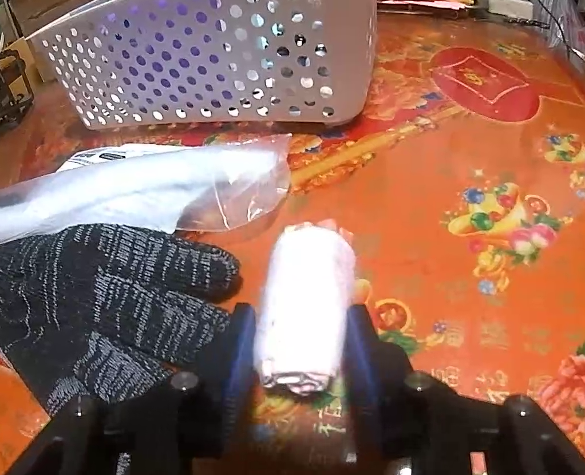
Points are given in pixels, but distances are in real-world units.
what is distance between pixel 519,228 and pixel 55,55 Just about 360 mm.
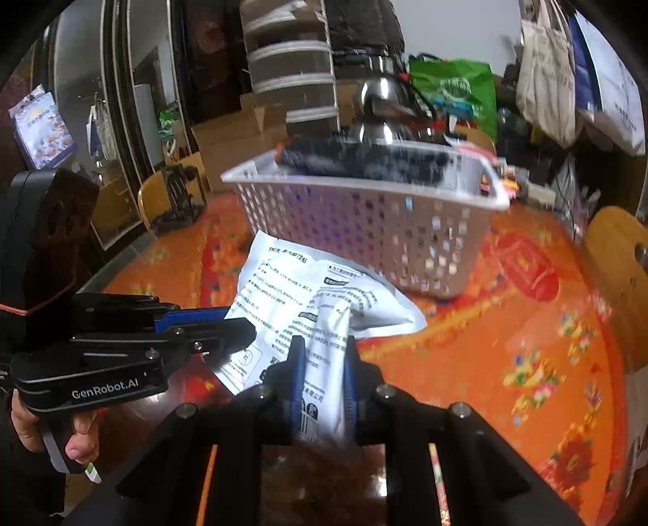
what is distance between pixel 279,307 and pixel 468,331 Just about 183 mm.
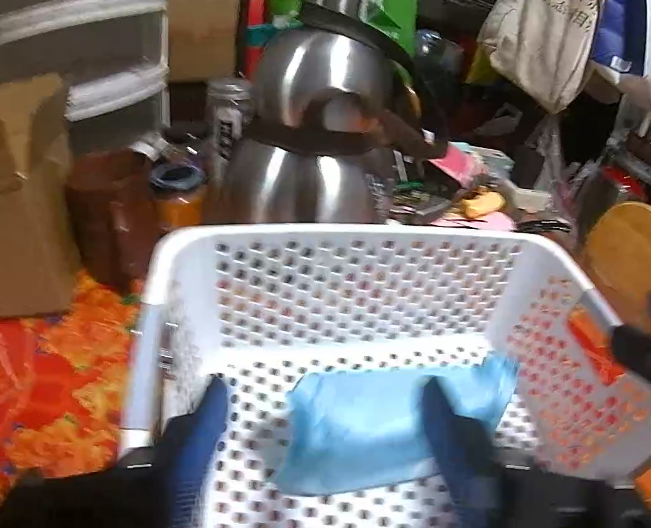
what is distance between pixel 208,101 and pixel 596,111 Just about 862 mm.
